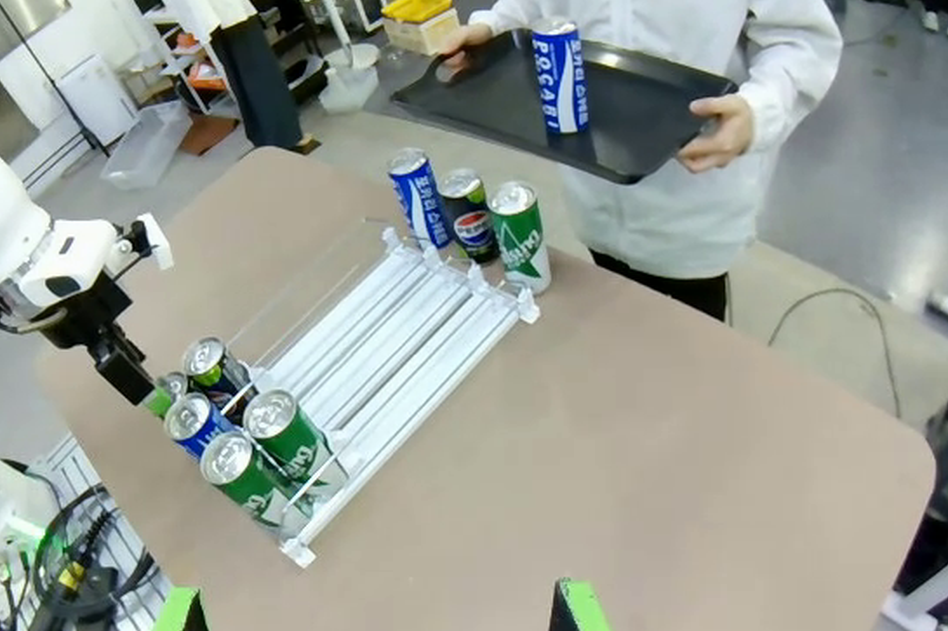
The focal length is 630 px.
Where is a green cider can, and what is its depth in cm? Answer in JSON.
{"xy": [515, 207], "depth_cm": 61.9}
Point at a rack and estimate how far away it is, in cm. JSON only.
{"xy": [376, 352], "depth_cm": 73.2}
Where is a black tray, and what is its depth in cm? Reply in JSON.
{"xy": [639, 94], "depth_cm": 61.1}
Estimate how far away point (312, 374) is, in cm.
74.3
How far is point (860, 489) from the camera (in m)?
0.470
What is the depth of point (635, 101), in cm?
60.7
